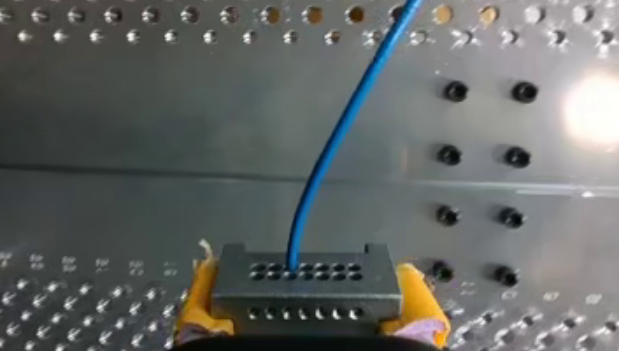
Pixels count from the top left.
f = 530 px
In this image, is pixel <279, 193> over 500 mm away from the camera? no
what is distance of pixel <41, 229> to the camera Approximately 295 mm.
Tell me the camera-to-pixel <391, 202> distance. Maybe 266 mm.
